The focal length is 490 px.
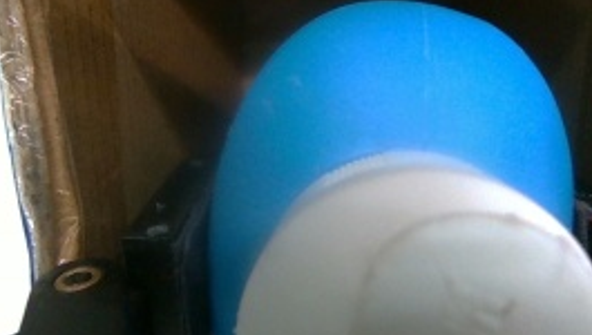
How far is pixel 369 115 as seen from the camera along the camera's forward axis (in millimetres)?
70

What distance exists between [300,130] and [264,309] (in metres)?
0.027

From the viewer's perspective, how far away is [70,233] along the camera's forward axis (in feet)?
0.233

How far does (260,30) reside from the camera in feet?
0.750

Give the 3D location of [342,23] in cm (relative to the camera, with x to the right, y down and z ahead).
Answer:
(0.7, -2.3, 7.6)

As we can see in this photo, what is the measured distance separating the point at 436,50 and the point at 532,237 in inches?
1.29

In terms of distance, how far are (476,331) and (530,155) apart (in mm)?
33

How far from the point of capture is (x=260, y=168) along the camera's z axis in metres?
0.074

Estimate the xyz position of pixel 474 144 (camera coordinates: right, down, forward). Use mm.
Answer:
(27, -3, 71)

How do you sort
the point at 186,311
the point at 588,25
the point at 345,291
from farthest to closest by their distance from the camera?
the point at 588,25 > the point at 186,311 > the point at 345,291

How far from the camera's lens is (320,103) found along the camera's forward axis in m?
0.072

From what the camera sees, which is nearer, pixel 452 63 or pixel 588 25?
pixel 452 63

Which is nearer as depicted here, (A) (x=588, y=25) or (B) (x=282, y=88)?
(B) (x=282, y=88)

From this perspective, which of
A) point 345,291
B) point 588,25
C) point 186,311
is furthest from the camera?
point 588,25

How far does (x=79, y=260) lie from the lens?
0.072 meters

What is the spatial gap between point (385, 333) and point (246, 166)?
34 mm

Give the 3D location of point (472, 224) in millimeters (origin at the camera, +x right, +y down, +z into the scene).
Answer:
(20, 6, 54)

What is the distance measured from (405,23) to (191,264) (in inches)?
1.97

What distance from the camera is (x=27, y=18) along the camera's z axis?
0.238ft

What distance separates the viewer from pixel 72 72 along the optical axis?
0.075 meters

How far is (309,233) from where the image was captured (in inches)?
2.31
